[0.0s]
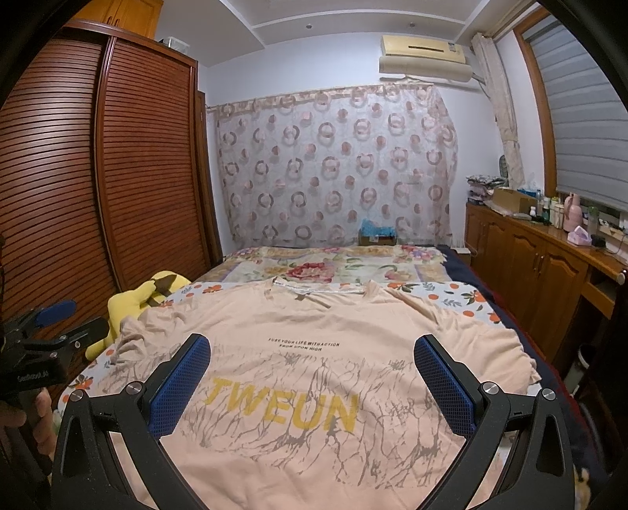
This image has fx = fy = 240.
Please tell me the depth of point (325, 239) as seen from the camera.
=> ~225 centimeters
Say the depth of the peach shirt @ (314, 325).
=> ~37 centimeters
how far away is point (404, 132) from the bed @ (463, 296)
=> ~190 centimeters
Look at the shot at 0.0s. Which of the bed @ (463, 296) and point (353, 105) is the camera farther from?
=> point (353, 105)
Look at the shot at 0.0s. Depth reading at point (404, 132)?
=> ~177 centimeters
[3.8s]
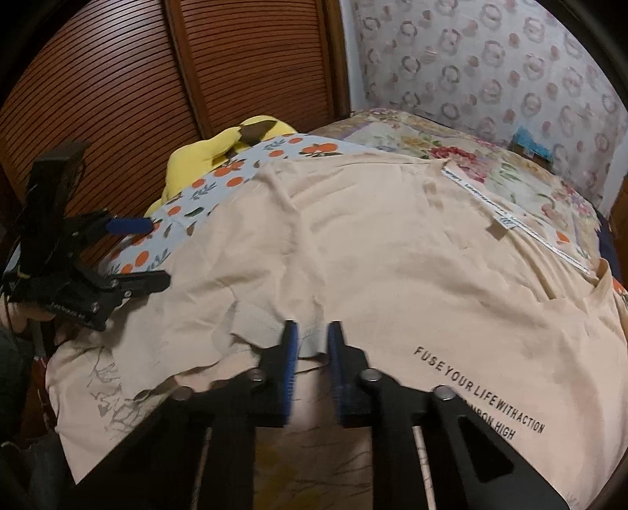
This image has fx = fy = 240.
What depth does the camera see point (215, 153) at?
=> ~46 centimeters
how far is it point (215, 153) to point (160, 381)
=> ~48 centimeters
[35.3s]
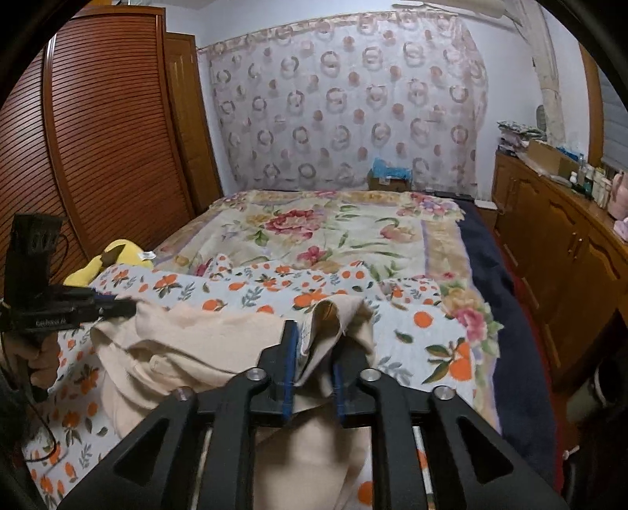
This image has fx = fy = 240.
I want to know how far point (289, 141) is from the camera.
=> ~181 centimeters
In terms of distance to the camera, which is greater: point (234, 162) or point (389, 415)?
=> point (234, 162)
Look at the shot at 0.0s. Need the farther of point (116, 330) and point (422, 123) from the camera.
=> point (422, 123)
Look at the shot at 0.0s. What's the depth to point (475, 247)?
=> ~178 centimeters
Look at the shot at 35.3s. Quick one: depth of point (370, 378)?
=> ~8 centimeters
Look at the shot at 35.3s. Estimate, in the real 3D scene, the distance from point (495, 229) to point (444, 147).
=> ~74 centimeters
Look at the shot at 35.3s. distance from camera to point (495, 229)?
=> ~152 centimeters
